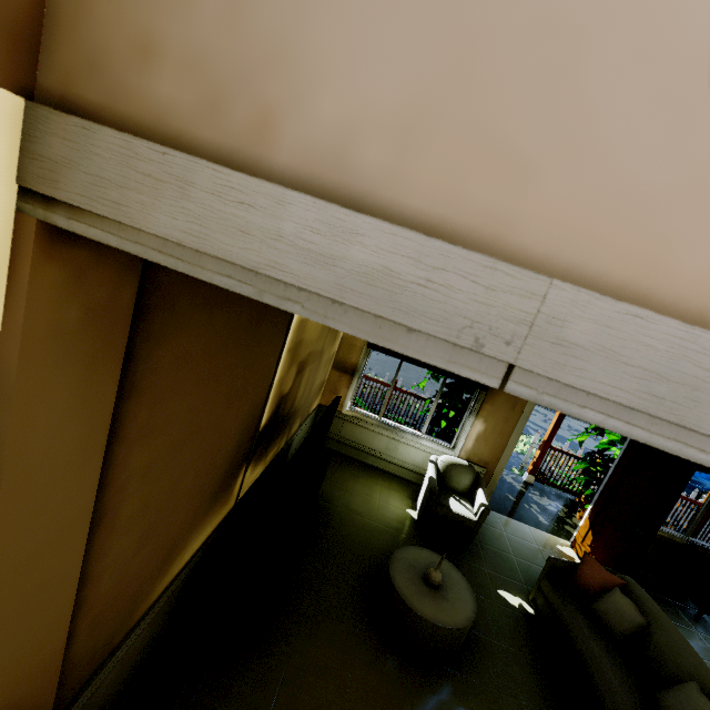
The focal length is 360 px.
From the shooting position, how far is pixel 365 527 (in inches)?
175

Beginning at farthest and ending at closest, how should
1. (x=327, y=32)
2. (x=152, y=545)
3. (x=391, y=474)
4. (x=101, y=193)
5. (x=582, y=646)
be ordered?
(x=391, y=474) → (x=582, y=646) → (x=152, y=545) → (x=101, y=193) → (x=327, y=32)

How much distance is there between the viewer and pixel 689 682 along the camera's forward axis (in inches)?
110

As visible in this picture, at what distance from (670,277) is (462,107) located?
422 mm

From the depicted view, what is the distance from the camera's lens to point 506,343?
23.4 inches

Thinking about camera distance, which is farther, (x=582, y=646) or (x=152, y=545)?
(x=582, y=646)

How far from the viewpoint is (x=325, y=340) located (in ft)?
14.5

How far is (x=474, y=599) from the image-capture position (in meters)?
3.44

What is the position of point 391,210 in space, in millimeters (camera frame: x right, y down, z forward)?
(61, -245, 601)

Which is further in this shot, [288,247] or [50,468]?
[50,468]

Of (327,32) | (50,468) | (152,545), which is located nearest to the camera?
(327,32)

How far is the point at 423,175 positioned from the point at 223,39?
0.41 m

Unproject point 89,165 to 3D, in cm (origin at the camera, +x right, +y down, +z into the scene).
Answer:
(-49, -35, 65)

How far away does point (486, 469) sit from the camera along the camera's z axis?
566 cm

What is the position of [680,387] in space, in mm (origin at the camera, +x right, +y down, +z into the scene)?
(519, 52, 566)

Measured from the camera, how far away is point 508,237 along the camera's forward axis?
1.90 ft

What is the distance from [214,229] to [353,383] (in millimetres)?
5175

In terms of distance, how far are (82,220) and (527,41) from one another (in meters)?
0.82

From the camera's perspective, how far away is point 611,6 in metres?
0.51

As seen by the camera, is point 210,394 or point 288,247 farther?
point 210,394

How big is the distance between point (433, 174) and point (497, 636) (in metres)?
4.52

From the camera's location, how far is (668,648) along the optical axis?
3074 mm

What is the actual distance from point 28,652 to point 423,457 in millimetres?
5193
